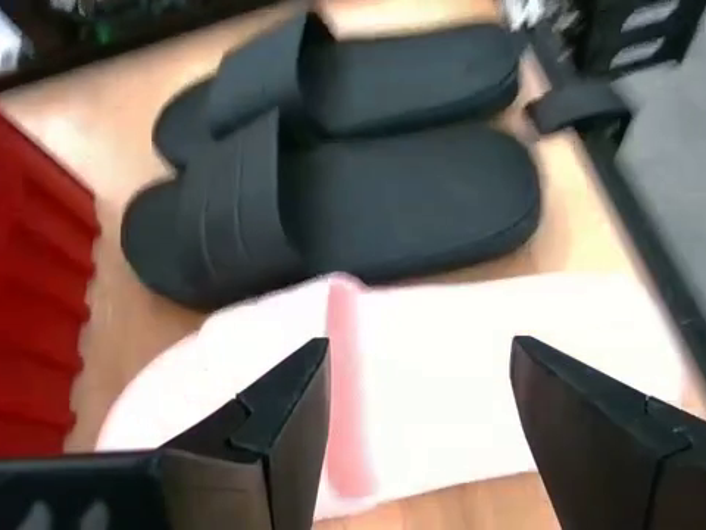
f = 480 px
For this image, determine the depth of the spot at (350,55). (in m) Around 0.311 m.
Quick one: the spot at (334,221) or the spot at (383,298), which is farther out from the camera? The spot at (334,221), by depth.
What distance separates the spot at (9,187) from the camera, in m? Estimated at 0.264 m.
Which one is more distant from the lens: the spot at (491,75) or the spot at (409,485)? The more distant is the spot at (491,75).
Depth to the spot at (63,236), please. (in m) The camera is 0.301 m from the spot at (63,236).
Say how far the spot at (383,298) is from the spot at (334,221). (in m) Estimated: 0.057 m.
